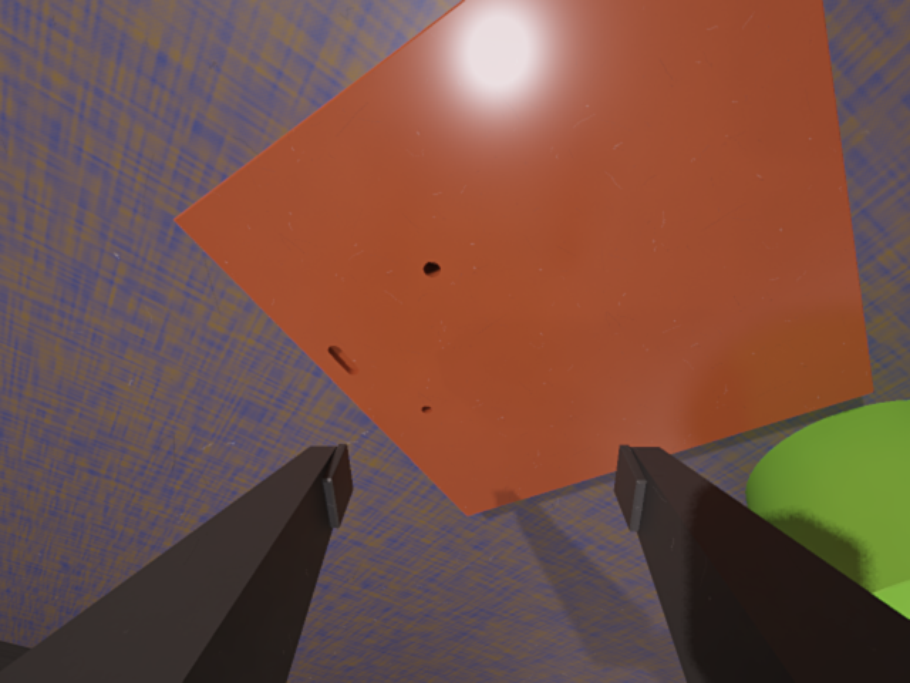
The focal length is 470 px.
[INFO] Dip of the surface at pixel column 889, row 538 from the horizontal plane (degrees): 77
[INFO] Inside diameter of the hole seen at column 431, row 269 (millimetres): 6
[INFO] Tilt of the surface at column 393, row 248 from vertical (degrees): 90
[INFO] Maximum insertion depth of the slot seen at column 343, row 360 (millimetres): 3
